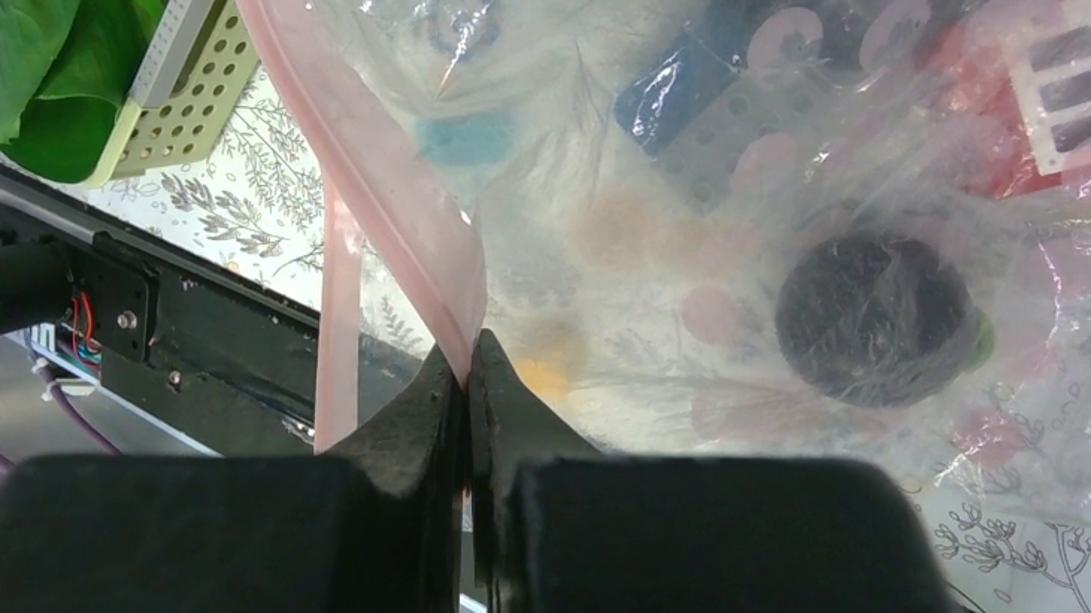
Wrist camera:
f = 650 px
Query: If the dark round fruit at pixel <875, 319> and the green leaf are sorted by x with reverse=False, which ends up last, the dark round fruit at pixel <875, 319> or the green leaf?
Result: the dark round fruit
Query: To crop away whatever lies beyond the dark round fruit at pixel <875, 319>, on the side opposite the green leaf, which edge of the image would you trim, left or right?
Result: right
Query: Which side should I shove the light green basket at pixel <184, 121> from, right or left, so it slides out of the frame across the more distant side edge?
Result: left
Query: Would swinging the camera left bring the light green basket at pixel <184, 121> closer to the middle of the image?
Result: yes
